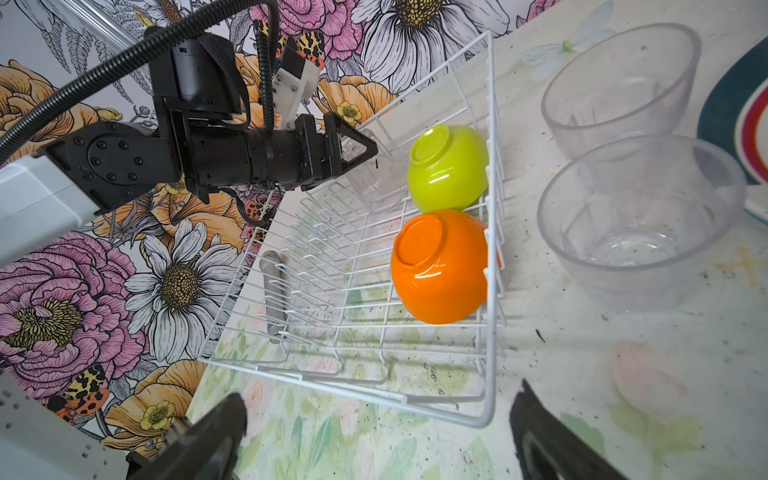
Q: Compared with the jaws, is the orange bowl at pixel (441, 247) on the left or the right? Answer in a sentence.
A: In the photo, the orange bowl is found to the right of the gripper.
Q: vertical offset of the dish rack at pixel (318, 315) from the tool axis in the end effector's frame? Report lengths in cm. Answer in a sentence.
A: In the tool frame, the vertical correction needed to align with the dish rack at pixel (318, 315) is 20 cm down.
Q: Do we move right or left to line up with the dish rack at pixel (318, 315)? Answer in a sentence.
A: The dish rack is positioned to the gripper's left.
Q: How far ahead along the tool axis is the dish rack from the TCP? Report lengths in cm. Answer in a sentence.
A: Ignoring sideways offset, the dish rack is ahead of the fingertips along the tool axis by 30 cm.
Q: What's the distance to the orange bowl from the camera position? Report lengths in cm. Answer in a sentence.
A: The orange bowl appears at a camera distance of 24 cm.
